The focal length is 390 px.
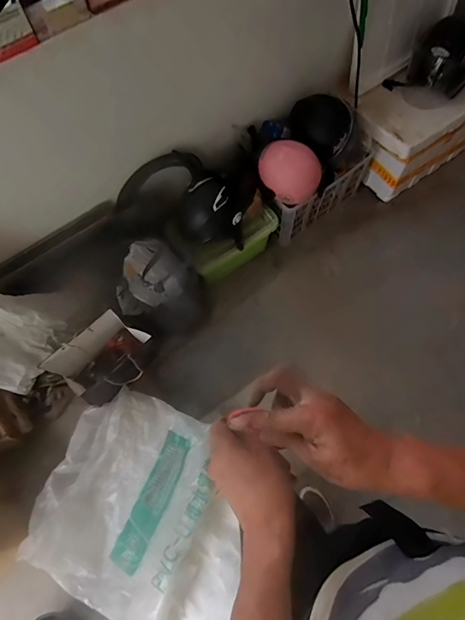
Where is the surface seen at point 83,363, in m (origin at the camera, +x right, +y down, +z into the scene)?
(-0.490, 0.176, 1.254)

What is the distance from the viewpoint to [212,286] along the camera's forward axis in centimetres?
149.5

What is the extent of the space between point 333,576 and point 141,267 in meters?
1.10

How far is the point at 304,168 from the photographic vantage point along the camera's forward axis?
4.524 feet

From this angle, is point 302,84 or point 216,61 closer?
point 216,61

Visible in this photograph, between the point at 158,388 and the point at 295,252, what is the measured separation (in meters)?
0.80

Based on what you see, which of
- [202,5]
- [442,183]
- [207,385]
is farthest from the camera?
[442,183]

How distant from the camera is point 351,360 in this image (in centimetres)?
164.4

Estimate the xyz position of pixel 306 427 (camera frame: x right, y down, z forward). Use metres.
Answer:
(0.068, 0.108, 0.353)

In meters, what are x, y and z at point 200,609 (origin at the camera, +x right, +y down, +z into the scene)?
(-0.099, 0.915, 1.151)

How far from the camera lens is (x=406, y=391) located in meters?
1.62

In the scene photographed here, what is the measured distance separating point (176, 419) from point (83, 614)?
2.129ft

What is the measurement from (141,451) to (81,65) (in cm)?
122.0

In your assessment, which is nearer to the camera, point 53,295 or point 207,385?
point 53,295

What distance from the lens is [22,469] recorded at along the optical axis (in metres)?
1.31

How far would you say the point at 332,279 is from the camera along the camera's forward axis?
5.394 feet

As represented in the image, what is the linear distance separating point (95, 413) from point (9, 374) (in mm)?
312

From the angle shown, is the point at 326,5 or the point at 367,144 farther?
the point at 367,144

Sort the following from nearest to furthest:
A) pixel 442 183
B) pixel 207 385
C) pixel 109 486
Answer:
pixel 109 486
pixel 207 385
pixel 442 183

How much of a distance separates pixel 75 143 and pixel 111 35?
0.32 meters

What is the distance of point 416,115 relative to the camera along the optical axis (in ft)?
4.89

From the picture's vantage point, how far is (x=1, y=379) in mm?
1216

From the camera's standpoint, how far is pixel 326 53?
1.43 metres
